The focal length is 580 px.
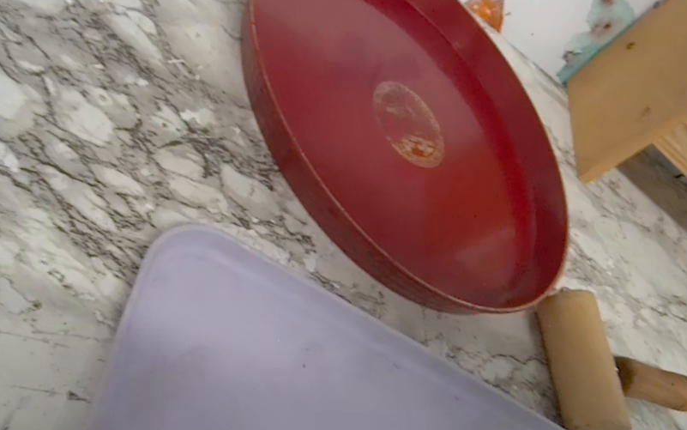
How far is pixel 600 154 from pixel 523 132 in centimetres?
11.2

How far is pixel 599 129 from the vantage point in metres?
0.623

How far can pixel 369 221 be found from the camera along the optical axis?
14.79 inches

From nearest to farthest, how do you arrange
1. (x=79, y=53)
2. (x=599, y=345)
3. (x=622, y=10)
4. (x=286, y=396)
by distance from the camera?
(x=286, y=396), (x=79, y=53), (x=599, y=345), (x=622, y=10)

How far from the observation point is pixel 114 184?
0.271m

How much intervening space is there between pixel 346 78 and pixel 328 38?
3.3 centimetres

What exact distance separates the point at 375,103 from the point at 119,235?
23.5 centimetres

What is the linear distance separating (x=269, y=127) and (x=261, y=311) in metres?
0.107

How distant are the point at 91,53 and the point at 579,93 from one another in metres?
0.532

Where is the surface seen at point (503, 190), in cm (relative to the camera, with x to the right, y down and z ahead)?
(12.7, -1.4, 50.6)

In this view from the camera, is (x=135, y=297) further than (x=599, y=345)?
No

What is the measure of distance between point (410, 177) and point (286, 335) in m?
0.177

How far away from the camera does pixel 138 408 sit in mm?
223

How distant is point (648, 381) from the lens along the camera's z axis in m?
0.465

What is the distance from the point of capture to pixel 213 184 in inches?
12.27

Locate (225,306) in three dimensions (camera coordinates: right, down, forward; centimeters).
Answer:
(-5.9, 4.3, 27.3)

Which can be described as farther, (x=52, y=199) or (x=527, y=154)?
(x=527, y=154)

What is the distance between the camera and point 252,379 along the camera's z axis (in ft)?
0.872

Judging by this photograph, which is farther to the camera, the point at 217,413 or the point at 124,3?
the point at 124,3

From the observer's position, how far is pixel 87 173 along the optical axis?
26.4 centimetres

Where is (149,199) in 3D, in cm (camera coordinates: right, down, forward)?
(-9.7, -0.6, 28.0)

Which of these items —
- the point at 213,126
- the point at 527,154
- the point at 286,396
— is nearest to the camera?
the point at 286,396

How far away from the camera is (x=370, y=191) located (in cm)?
39.0
